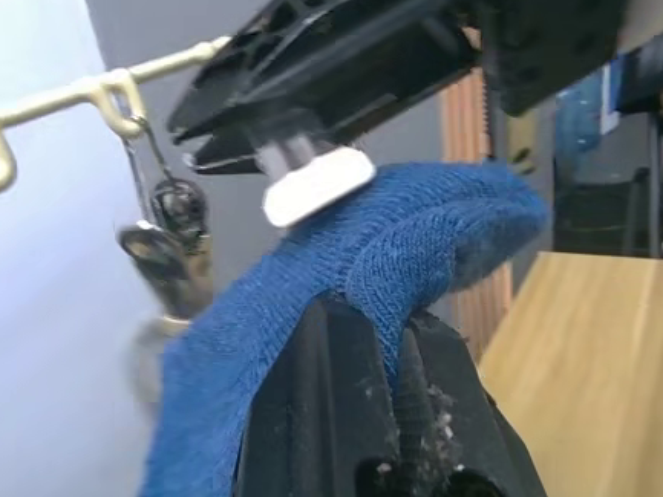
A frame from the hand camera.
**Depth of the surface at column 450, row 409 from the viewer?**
Roughly 6.9cm.

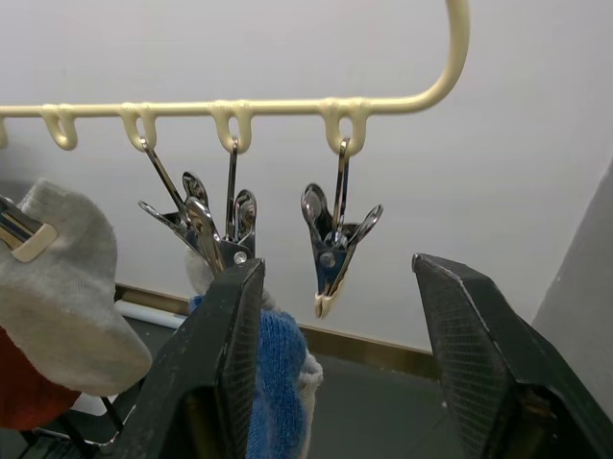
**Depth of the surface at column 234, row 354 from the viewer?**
Roughly 6.9cm.

